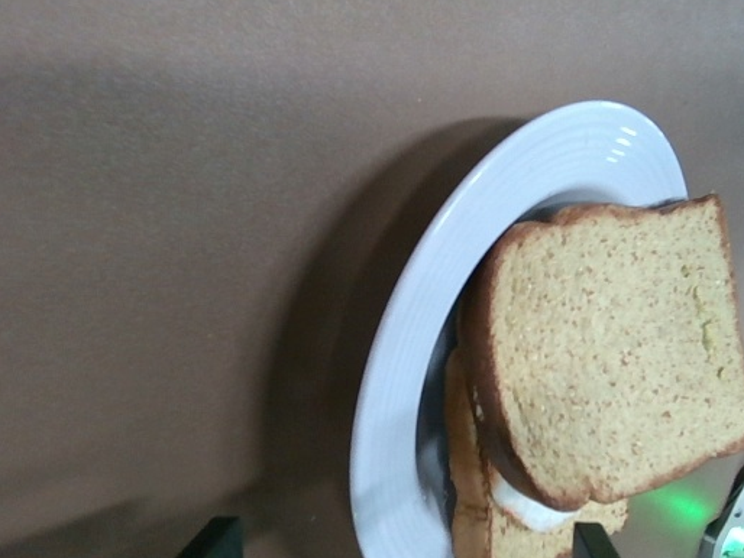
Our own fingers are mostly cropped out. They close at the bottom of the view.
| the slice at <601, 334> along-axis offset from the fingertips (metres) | 0.050 |
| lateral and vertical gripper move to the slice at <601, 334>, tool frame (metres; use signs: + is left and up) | -0.069, 0.060 |
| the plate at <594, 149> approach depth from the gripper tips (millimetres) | 51 |
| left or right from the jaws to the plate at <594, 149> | right |
